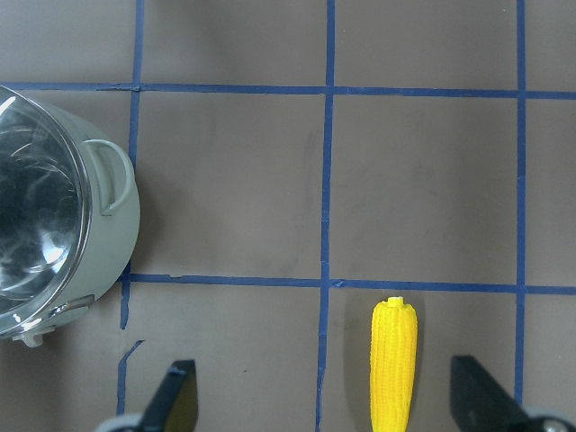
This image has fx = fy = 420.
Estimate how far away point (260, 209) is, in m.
0.512
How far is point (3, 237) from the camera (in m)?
0.473
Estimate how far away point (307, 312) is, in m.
0.506
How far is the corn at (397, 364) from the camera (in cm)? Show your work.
True size ≈ 4.9 cm
Opposite edges: (369, 363), (414, 365)
Size in pixels = √((414 − 369)² + (365 − 363)²) = 45 px
Depth = focal length × true size / size in pixels = 420 × 4.9 / 45 = 45.7 cm
